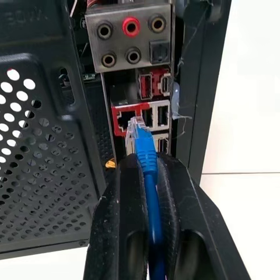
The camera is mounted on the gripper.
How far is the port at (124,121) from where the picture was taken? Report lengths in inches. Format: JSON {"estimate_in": 5.1}
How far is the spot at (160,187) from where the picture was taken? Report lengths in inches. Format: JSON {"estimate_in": 3.0}
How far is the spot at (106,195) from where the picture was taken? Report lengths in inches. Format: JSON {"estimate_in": 2.7}
